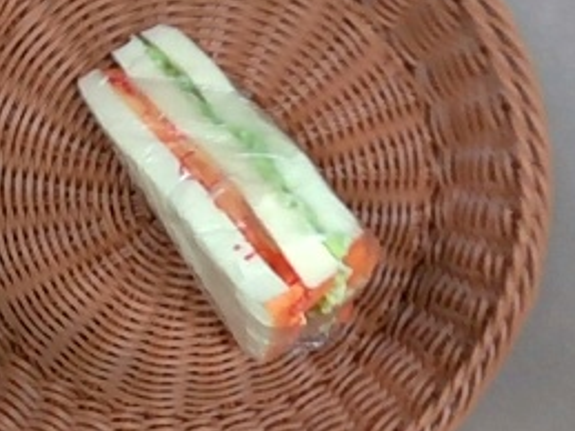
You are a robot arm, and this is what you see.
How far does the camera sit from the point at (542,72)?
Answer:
15.8 in
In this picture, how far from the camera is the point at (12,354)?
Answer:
15.3 in
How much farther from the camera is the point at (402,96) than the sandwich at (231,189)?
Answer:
3.6 in
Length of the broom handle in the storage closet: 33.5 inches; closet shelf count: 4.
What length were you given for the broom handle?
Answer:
33.5 inches
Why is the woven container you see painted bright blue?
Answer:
It isn't blue; the woven container is brown.
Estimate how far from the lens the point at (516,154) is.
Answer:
13.9 in
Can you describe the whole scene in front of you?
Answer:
I'm looking down into a round, brown woven basket. Inside it lies a single white-bread item in clear plastic wrap, with red, orange and green fillings showing. A plain grey surface is visible beyond the basket on the right.
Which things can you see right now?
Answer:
I can see a wrapped sandwich, a woven basket and a grey surface.
